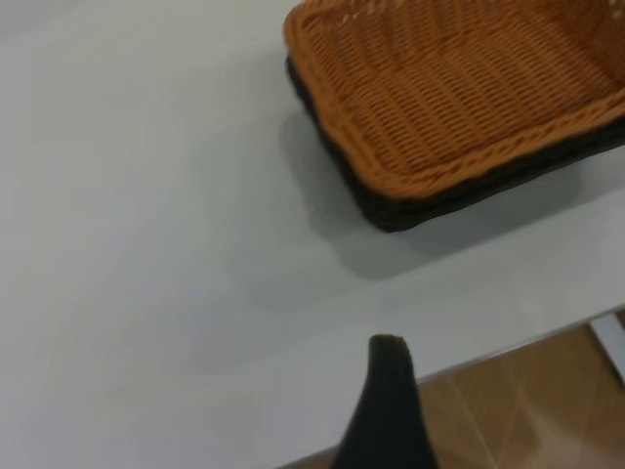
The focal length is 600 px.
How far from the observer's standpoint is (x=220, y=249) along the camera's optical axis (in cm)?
54.0

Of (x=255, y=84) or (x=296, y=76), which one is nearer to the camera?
(x=296, y=76)

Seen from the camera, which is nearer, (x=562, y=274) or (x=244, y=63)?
(x=562, y=274)

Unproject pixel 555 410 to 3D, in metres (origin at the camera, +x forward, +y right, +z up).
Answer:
(1.502, 0.587, -0.421)

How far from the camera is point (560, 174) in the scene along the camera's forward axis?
581mm

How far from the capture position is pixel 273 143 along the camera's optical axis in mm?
597

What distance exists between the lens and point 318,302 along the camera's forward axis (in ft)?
1.697

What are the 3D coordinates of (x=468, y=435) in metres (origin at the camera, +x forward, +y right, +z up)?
(1.476, 0.365, -0.475)

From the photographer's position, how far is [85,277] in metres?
0.526

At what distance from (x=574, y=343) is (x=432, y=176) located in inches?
53.06

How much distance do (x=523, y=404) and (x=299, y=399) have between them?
1.193m

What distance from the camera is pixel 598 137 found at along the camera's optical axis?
45.1 centimetres

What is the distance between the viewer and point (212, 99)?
0.623 metres

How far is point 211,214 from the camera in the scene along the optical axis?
21.96 inches

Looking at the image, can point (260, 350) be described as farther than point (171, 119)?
No

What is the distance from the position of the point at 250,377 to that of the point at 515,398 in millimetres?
1202

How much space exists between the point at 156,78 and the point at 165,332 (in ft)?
0.933

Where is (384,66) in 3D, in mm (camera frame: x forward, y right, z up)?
(560, 61, 163)

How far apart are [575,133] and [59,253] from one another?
1.430ft

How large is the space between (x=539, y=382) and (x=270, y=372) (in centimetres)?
123.2

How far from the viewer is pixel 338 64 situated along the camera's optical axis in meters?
0.538
